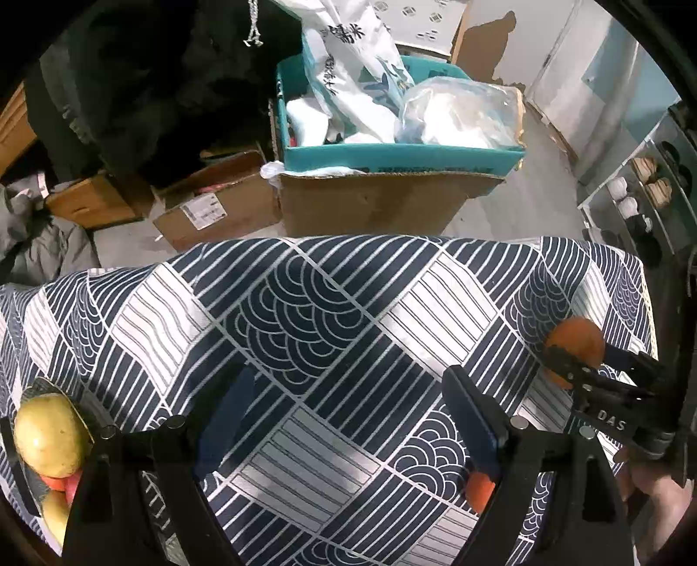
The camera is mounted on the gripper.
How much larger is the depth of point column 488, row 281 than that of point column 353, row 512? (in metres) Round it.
0.05m
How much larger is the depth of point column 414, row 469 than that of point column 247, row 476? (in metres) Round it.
0.03m
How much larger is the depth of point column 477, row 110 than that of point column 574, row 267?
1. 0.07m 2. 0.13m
1
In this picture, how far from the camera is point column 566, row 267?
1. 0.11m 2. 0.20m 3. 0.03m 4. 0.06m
2
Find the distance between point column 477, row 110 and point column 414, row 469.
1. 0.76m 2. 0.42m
2
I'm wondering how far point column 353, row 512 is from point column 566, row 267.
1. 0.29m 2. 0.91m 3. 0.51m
1
